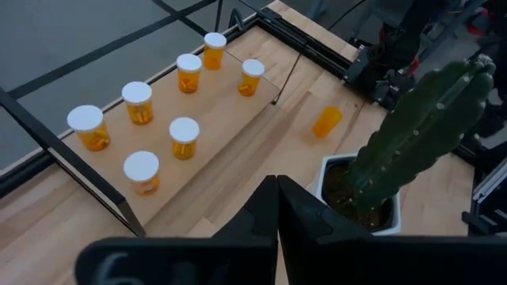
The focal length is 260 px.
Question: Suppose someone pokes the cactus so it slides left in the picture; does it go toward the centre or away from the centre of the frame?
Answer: toward the centre

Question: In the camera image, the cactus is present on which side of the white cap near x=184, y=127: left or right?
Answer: right

